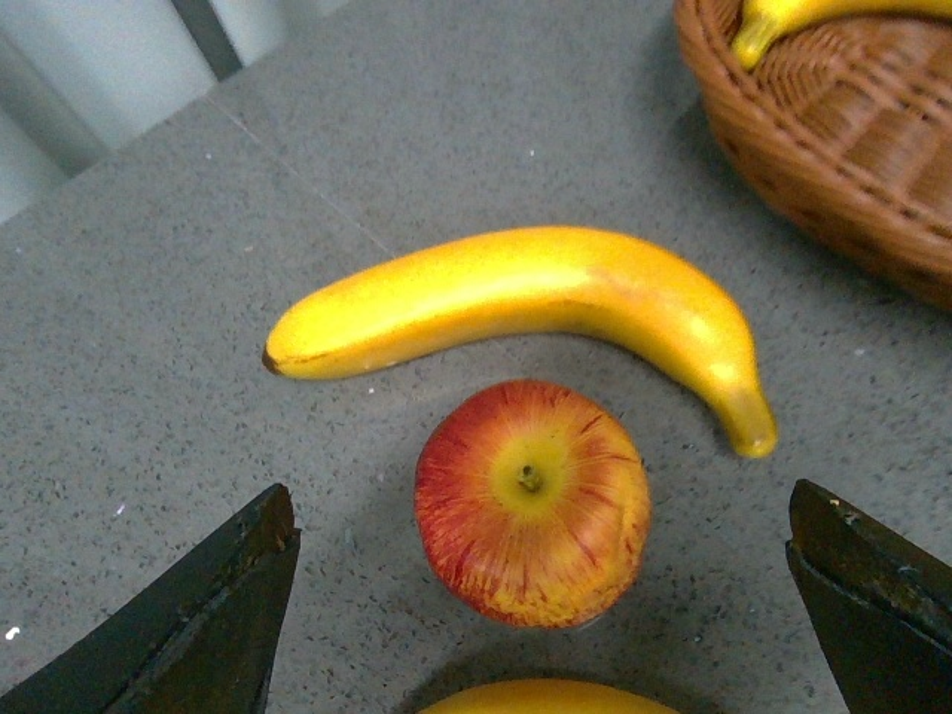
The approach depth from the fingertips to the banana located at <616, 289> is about 12.1 cm.
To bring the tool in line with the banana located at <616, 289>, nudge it right.
